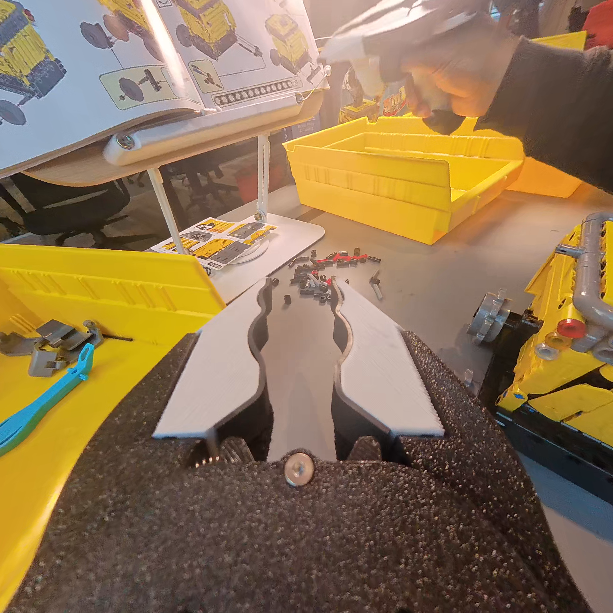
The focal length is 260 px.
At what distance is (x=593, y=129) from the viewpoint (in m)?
0.228

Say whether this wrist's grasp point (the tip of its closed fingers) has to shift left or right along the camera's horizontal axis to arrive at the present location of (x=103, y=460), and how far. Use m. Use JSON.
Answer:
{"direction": "left", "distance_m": 0.045}

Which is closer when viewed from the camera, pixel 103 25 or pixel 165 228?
pixel 103 25

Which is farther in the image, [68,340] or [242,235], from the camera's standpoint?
[242,235]

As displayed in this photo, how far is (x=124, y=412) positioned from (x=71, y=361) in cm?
26.2

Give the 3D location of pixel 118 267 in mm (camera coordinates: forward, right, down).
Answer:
(207, -152, -32)

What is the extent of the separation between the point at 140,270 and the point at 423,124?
1.620 feet

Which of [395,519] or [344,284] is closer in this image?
[395,519]

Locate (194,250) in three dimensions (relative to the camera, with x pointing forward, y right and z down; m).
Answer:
(0.387, -0.168, -0.084)

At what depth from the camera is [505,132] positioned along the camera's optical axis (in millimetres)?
266

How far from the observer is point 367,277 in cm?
30.3

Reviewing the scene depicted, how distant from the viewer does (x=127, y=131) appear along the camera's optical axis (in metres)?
0.197

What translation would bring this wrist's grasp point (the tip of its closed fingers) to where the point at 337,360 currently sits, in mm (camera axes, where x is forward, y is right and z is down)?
(71, 27, 61)

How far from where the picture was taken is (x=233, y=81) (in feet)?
0.832

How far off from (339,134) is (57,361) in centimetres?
53.9

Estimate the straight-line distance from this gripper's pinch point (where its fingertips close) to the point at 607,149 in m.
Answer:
0.310

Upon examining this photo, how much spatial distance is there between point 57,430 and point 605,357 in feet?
1.119

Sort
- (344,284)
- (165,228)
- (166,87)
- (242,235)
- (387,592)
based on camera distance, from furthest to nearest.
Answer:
(165,228) → (242,235) → (166,87) → (344,284) → (387,592)

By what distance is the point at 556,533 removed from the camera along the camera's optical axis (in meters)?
0.130

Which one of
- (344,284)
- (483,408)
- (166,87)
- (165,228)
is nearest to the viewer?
(483,408)

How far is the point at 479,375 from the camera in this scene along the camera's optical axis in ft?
0.643

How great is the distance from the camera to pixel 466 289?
0.873ft

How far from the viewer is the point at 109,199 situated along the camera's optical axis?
159.0 cm

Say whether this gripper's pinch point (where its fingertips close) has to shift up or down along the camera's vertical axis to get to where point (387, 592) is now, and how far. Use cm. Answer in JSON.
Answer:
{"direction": "down", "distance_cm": 5.7}

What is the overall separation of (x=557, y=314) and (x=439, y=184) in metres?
0.212

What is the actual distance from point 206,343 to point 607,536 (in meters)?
0.212

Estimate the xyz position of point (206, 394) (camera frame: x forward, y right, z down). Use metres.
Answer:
(0.072, -0.028, 0.025)
